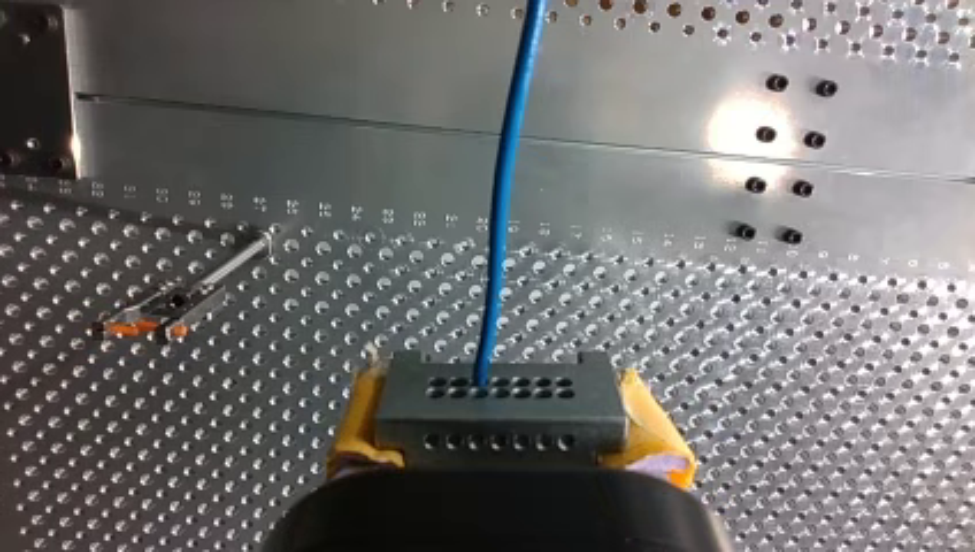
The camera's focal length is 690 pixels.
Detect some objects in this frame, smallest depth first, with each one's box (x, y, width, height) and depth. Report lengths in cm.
1. black bolt: [32, 14, 28, 20], 39.8 cm
2. black metal plate: [0, 2, 78, 177], 41.0 cm
3. black bolt: [0, 150, 21, 18], 41.9 cm

